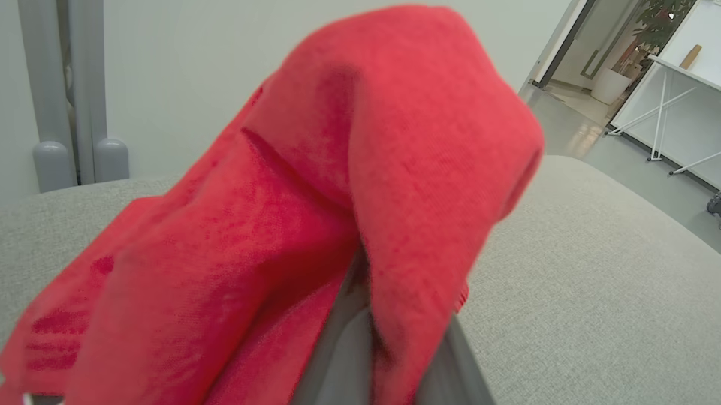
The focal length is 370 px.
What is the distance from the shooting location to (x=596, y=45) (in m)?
3.793

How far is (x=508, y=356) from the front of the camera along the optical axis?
0.281 metres

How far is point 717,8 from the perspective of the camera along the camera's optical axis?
273.6 cm

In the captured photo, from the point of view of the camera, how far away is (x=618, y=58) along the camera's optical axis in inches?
151.26

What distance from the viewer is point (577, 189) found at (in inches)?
25.82

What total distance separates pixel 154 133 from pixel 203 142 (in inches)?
2.85

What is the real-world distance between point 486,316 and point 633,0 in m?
4.815

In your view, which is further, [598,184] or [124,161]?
[598,184]

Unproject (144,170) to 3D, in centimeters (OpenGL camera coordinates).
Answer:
(-33.7, 5.0, -58.9)

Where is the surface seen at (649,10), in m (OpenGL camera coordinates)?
(2.930, 1.962, -3.533)

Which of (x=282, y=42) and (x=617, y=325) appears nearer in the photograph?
(x=617, y=325)

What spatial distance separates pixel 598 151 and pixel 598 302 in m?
2.957

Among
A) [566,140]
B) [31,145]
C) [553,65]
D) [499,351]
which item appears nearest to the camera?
[499,351]

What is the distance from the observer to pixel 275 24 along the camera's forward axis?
552 mm

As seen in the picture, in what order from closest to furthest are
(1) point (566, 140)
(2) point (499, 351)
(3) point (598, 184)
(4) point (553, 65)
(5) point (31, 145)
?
(2) point (499, 351), (5) point (31, 145), (3) point (598, 184), (1) point (566, 140), (4) point (553, 65)

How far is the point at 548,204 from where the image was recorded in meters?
0.556

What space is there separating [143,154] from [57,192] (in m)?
0.292

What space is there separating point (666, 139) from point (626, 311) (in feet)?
12.111

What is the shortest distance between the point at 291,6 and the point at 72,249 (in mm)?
446

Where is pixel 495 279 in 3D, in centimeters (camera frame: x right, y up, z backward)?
(13.3, -7.6, -35.6)

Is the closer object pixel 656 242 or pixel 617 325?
pixel 617 325

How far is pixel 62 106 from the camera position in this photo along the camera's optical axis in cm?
47.8

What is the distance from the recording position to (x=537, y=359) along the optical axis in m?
0.288
